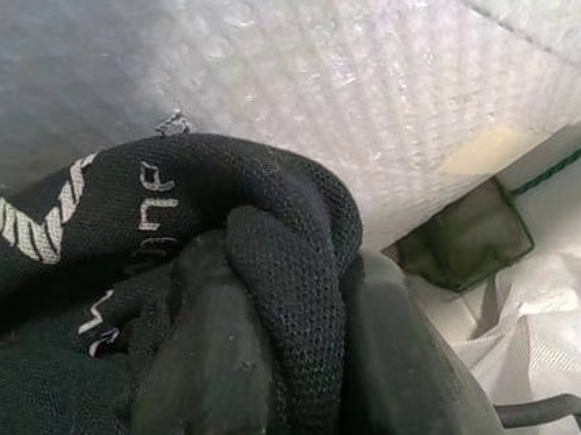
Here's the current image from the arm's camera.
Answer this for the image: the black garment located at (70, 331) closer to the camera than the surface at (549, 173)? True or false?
True.
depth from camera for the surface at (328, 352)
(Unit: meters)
0.063 meters.
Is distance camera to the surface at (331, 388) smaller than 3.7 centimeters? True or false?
False.
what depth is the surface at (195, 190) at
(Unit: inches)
3.7 inches.
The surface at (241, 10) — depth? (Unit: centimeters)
12.0 centimeters.
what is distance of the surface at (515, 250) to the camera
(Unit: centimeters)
42.5 centimeters.
